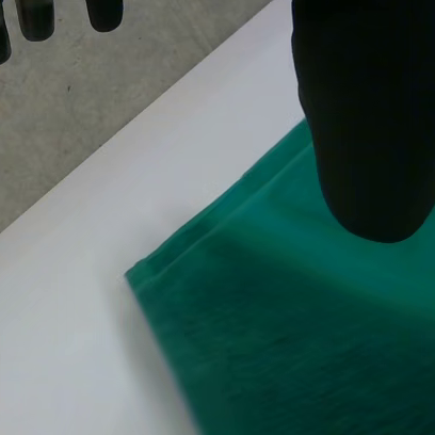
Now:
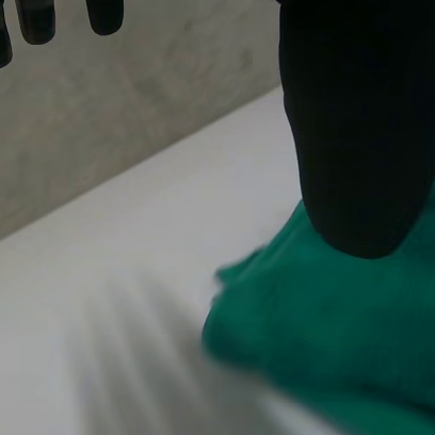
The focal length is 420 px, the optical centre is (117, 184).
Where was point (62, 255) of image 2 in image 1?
[139, 169]
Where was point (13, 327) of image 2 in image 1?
[112, 245]
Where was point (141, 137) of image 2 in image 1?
[189, 38]
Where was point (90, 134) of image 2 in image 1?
[134, 47]
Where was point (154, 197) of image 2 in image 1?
[226, 89]
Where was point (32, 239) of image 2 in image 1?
[98, 167]
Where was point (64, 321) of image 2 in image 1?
[171, 222]
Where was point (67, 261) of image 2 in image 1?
[148, 172]
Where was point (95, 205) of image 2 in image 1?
[157, 118]
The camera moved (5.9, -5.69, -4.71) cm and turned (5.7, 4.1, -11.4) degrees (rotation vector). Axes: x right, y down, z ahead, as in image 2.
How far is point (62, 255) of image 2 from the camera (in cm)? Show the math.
Same point in image 1: (139, 169)
Lens distortion: small
Without the rotation = (139, 169) rotated by (-5.7, -4.1, 11.4) degrees = (107, 212)
Disparity in x = 107 - 62 = 45 px
Pixels from centre = 107 - 117 = -10 px
Depth = (focal length * move right - pixels from centre * move ahead) / disparity = (420 * 5.9 - (-10) * (-4.71)) / 45 = (2478 - 47.1) / 45 = 2430.9 / 45 = 54.0 cm
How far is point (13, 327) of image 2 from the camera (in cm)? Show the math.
Same point in image 1: (112, 245)
Lens distortion: small
Without the rotation = (112, 245) rotated by (-5.7, -4.1, 11.4) degrees = (65, 283)
Disparity in x = 65 - 13 = 52 px
Pixels from centre = 65 - 117 = -52 px
Depth = (focal length * move right - pixels from centre * move ahead) / disparity = (420 * 5.9 - (-52) * (-4.71)) / 52 = (2478 - 244.92) / 52 = 2233.08 / 52 = 42.9 cm
